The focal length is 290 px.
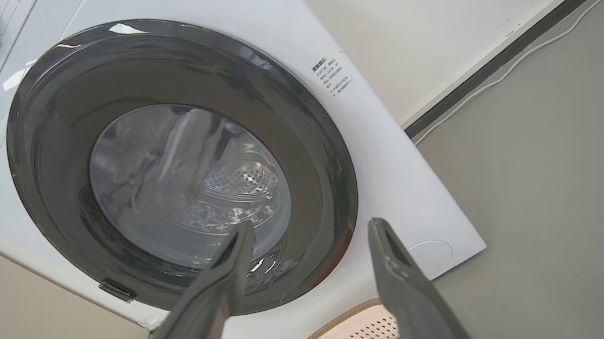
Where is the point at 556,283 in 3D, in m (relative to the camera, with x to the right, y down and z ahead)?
(0.405, 0.182, 0.428)

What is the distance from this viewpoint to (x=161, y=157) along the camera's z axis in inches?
16.97

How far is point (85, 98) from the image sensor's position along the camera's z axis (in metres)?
0.331

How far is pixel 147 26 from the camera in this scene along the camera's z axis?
0.292 m

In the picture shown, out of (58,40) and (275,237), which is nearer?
(58,40)

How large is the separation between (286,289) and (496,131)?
626 mm

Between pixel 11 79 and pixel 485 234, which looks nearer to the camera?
pixel 11 79

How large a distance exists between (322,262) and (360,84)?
0.284m

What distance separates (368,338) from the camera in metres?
0.519

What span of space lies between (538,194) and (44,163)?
815mm

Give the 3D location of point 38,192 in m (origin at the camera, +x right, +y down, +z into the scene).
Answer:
(-0.369, 0.032, 0.394)

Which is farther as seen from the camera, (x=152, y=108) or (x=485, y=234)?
(x=485, y=234)

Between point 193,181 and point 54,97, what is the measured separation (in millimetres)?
202

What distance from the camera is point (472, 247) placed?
0.527 meters

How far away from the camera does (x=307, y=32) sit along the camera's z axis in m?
0.332

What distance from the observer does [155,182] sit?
1.490 ft

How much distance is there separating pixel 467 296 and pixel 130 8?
670 millimetres

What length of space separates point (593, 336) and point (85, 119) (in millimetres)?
729

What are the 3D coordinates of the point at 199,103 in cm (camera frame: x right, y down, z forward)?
(-11.7, -7.6, 33.4)

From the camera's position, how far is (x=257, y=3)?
1.025 feet

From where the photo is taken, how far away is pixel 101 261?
47.1 cm
